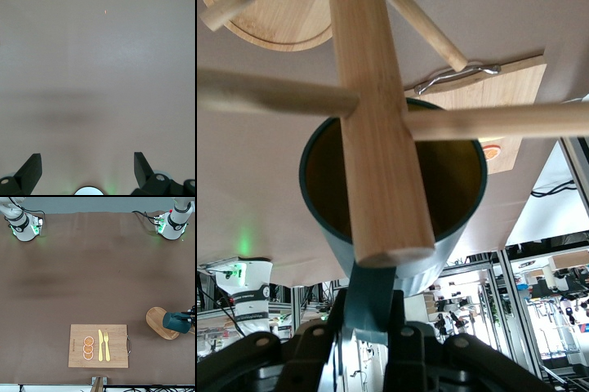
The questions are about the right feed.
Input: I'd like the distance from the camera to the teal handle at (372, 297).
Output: 12.2 centimeters
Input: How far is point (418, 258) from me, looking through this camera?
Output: 9.4 centimeters
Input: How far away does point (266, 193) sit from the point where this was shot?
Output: 67.8 centimeters
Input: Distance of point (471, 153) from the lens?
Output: 14.7 centimeters
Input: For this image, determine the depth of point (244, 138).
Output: 49.5 centimeters
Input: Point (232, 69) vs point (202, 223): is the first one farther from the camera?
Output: no
